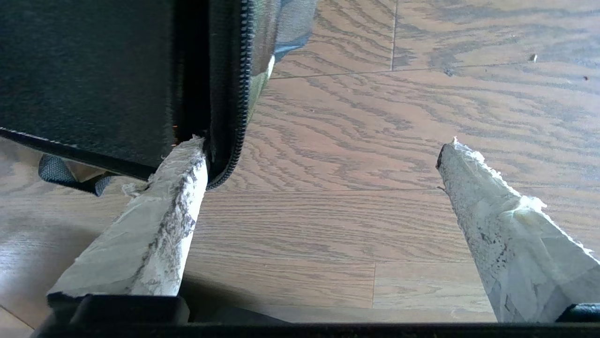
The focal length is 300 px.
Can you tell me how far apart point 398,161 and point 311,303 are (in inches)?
12.34

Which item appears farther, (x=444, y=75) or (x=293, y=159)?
(x=293, y=159)

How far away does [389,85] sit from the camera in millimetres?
248

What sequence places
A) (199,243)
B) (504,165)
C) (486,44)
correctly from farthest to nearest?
(199,243), (504,165), (486,44)

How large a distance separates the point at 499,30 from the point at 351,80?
4.34 inches

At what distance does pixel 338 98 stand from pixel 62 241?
0.45 meters

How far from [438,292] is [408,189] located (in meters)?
0.22

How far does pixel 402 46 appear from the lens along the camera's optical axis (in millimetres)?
227

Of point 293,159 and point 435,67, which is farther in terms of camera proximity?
point 293,159

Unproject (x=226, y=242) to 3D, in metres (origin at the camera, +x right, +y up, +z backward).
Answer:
(-0.101, -0.095, -0.404)

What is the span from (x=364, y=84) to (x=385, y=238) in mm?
207

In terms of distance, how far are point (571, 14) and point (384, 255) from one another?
0.993 ft

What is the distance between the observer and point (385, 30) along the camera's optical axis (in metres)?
0.22

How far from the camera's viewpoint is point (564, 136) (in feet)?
0.88

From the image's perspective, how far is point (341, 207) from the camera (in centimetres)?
34.6

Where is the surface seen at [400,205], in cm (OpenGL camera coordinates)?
(11.0, -3.8, -33.6)

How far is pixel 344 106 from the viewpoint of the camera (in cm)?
26.3

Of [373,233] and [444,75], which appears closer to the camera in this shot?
[444,75]

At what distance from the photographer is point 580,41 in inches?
8.52

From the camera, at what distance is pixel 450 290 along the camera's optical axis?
441mm

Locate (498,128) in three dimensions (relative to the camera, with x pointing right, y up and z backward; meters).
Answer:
(0.175, 0.039, -0.266)

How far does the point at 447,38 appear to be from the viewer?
0.726 feet

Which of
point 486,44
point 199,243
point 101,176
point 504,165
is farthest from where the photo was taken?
point 199,243
